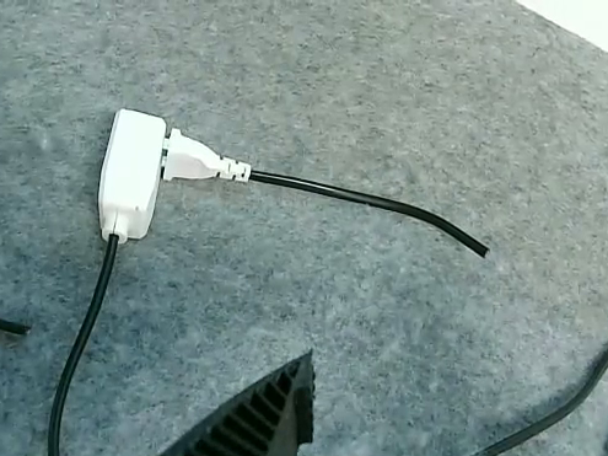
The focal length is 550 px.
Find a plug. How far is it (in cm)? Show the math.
Position in the image: (132, 162)
Edge pixels: (102, 172), (159, 182)
Size in the image = √((159 - 102)² + (182 - 172)²) = 58 px
Physical size ≈ 2.9 cm
Depth = focal length · physical size / size in the image = 550 · 2.9 / 58 = 27.5 cm
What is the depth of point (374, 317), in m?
0.305
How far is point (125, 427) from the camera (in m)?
0.256
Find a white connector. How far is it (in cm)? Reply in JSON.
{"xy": [189, 159], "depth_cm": 30.9}
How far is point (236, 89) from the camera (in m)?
0.359
